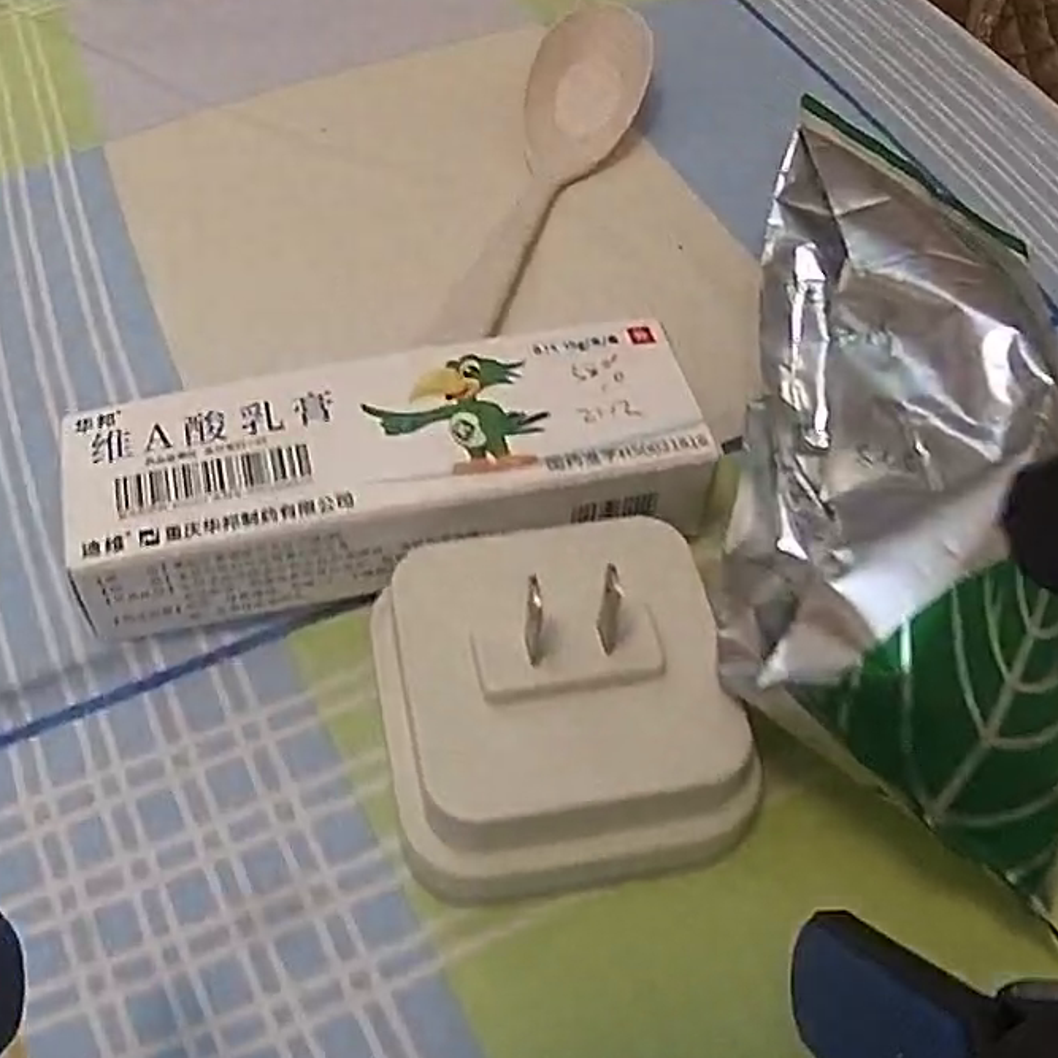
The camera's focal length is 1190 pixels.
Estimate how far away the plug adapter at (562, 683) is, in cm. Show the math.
True size ~ 6.2 cm
Endpoints: (539, 530), (593, 883)
Size in the image = sqrt((593 - 539)**2 + (883 - 530)**2) = 357 px
Depth = focal length * true size / size in the image = 1190 * 6.2 / 357 = 20.7 cm
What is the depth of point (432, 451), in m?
0.218
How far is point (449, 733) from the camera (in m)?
0.190
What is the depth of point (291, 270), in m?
0.282
